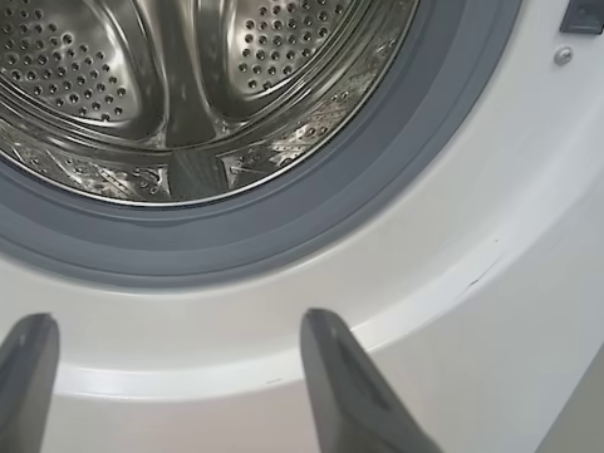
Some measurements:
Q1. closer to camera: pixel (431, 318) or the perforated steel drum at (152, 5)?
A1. Pixel (431, 318)

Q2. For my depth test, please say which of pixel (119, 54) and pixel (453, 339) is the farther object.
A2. Pixel (119, 54)

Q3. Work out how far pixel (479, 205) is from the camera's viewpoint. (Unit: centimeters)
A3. About 38.7 cm

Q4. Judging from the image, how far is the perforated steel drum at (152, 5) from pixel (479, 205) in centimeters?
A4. About 42.4 cm

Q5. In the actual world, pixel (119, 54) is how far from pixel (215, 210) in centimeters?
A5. About 34.7 cm

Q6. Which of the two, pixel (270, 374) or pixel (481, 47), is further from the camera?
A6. Pixel (270, 374)

